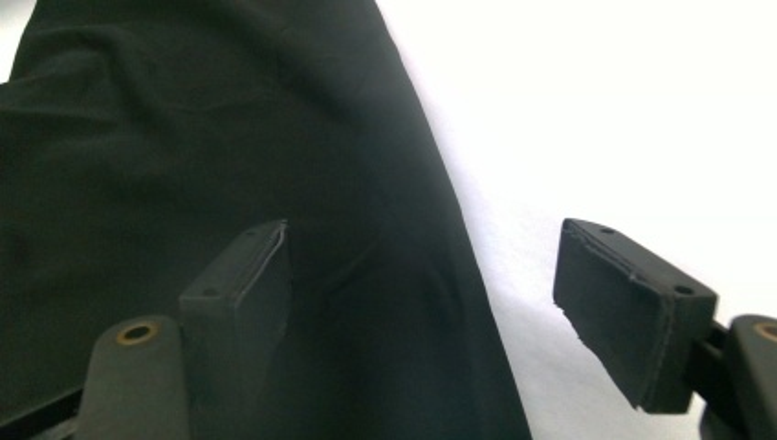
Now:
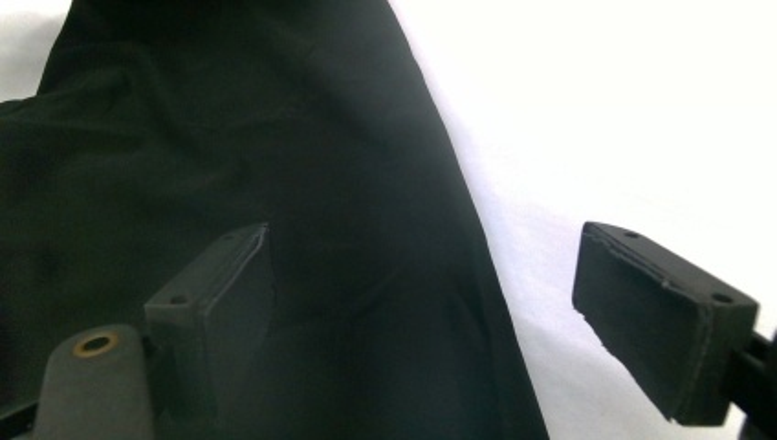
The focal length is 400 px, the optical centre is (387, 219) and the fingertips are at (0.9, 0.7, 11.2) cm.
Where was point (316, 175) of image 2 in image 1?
[290, 154]
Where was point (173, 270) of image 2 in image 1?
[148, 253]
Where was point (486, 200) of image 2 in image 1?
[461, 175]
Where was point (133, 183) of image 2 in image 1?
[107, 166]
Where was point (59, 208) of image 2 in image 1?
[32, 193]
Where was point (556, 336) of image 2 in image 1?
[533, 307]
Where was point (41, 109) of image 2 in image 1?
[12, 95]
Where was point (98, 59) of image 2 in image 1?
[68, 42]
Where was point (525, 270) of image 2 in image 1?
[502, 243]
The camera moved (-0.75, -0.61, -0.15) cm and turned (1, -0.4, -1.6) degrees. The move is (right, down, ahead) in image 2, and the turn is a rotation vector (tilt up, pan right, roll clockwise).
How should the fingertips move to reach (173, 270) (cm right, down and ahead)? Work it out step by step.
Same point in image 1: (148, 253)
Lens distortion: small
Without the rotation = (148, 253) rotated by (-1, 0.4, 1.6) degrees = (150, 253)
Parallax in x = 150 - 173 = -23 px
Pixels from centre = 150 - 387 = -237 px
Depth = (focal length * move right - pixels from centre * move ahead) / parallax = (400 * (-0.75) - (-237) * (-0.15)) / (-23) = (-300 - 35.55) / (-23) = -335.55 / (-23) = 14.6 cm
Right of the camera = (x - centre x) * depth / focal length = (173 - 387) * 14.6 / 400 = -7.8 cm
Down from the camera = (y - centre y) * depth / focal length = (270 - 219) * 14.6 / 400 = 1.9 cm
Offset = (right, down, depth) - fingertips = (-7.8, 1.9, 14.6) - (0.9, 0.7, 11.2) = (-8.7, 1.2, 3.4) cm
Is that point where the fingertips would close? no
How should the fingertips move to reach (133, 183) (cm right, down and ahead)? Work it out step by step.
Same point in image 1: (107, 166)
Lens distortion: small
Without the rotation = (107, 166) rotated by (-1, 0.4, 1.6) degrees = (113, 166)
Parallax in x = 113 - 133 = -20 px
Pixels from centre = 113 - 387 = -274 px
Depth = (focal length * move right - pixels from centre * move ahead) / parallax = (400 * (-0.75) - (-274) * (-0.15)) / (-20) = (-300 - 41.1) / (-20) = -341.1 / (-20) = 17.1 cm
Right of the camera ~ -11.0 cm
Down from the camera ~ -1.6 cm
Offset = (right, down, depth) - fingertips = (-11.0, -1.6, 17.1) - (0.9, 0.7, 11.2) = (-11.9, -2.3, 5.9) cm
Is that point where the fingertips would close? no
